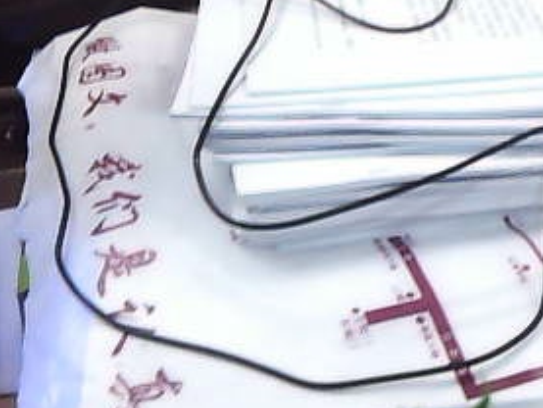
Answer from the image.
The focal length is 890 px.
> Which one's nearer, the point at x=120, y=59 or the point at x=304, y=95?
the point at x=304, y=95
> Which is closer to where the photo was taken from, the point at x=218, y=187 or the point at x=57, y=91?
the point at x=218, y=187
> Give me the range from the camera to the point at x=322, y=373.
around 35.7 cm
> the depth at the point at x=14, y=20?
around 59.1 cm
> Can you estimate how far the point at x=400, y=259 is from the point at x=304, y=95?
around 8.9 cm
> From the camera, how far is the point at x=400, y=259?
around 39.6 cm
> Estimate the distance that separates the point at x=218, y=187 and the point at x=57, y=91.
around 16.3 cm
